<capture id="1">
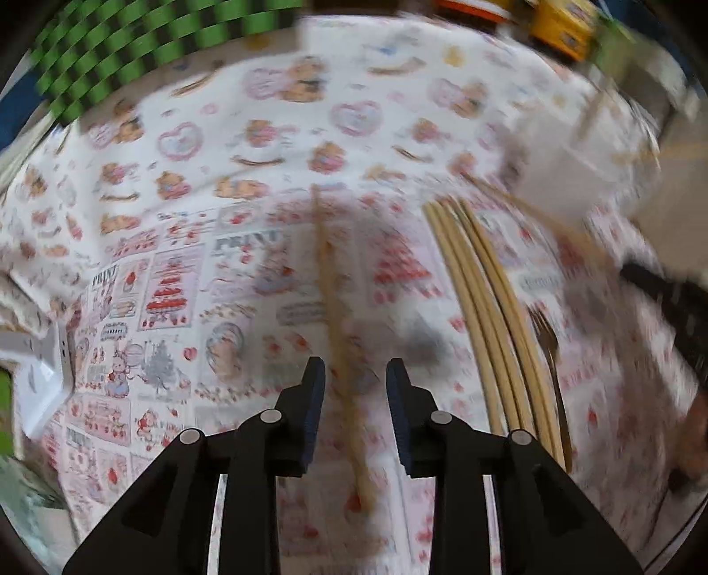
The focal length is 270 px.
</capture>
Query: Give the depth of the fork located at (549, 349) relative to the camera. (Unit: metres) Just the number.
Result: 0.151
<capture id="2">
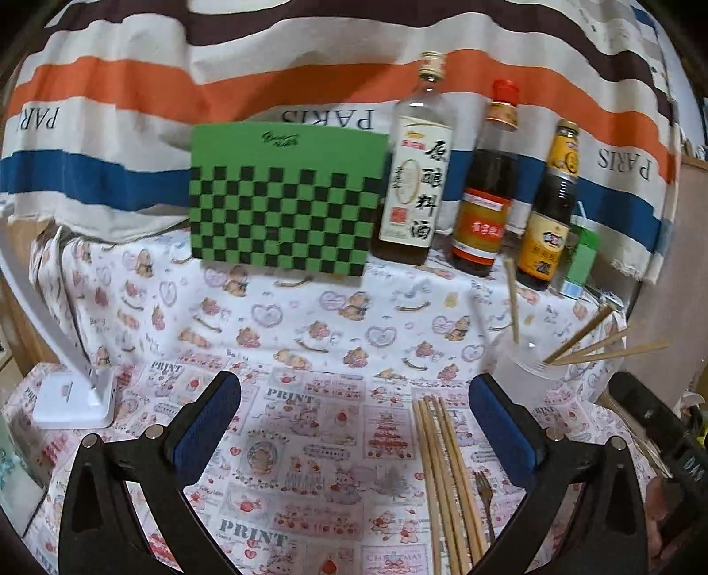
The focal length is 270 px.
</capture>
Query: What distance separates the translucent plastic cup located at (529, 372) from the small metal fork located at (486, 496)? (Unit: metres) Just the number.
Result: 0.138
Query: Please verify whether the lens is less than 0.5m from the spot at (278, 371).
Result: yes
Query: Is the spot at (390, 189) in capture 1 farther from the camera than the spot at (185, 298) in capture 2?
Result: no
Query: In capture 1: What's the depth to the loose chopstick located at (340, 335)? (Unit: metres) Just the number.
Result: 0.159
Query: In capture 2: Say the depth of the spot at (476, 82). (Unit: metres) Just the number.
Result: 0.224
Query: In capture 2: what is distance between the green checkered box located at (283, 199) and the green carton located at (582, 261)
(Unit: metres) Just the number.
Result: 0.399
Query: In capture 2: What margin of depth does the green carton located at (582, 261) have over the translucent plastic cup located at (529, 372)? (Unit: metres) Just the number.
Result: 0.047
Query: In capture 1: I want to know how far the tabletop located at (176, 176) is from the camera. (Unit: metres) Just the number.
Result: 0.168
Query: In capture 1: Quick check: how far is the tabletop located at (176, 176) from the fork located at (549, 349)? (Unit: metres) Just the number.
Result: 0.307
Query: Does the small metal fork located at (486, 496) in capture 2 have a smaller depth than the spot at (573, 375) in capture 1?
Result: no
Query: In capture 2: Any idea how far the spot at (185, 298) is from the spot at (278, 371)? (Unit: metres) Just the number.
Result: 0.144
